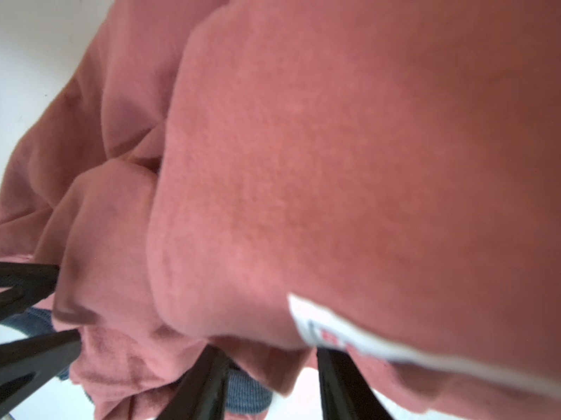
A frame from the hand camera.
The spot at pixel <221, 364> or the spot at pixel <69, 59>, which one's closer? Reply in plain English.
Going with the spot at pixel <221, 364>.

For this image, determine the depth of the spot at pixel <109, 381>. Give it in inches. Reply in plain English.
It's 4.6 inches away.

What's the distance to the spot at pixel <98, 401> from the camera position, in inches? Reply in plain English.
About 4.6 inches.

the depth at the spot at pixel <0, 239>, in inches? Reply in plain English.
Looks like 4.8 inches.

